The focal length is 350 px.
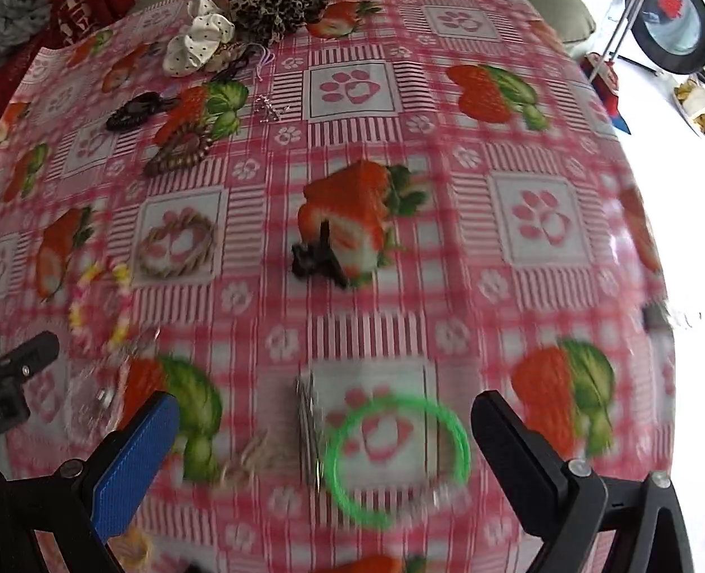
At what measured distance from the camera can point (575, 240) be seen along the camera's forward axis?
20.5 centimetres

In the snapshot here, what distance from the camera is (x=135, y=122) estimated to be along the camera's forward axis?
243mm

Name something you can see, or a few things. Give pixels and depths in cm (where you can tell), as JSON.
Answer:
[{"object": "green bangle", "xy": [398, 458]}, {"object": "round dark washer door", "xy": [677, 27]}, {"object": "silver clip", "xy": [308, 424], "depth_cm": 17.9}]

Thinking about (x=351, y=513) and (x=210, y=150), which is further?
(x=210, y=150)

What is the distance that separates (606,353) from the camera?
0.184m

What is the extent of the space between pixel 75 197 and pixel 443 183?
12.18 inches

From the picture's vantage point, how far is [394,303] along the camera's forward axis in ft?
0.645

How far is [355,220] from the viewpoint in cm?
21.1

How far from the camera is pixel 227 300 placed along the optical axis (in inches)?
7.92

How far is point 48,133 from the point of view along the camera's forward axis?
0.878ft

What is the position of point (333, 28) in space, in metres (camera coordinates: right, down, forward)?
(-0.013, -0.256, 0.274)

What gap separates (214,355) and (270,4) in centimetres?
32.0

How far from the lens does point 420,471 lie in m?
0.170

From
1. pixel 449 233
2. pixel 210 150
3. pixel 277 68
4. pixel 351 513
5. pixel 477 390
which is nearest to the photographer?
pixel 351 513

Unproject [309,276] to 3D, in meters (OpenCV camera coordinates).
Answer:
(-0.025, -0.006, 0.203)

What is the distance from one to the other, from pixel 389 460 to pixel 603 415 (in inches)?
5.78

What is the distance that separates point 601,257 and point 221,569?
1.088 feet
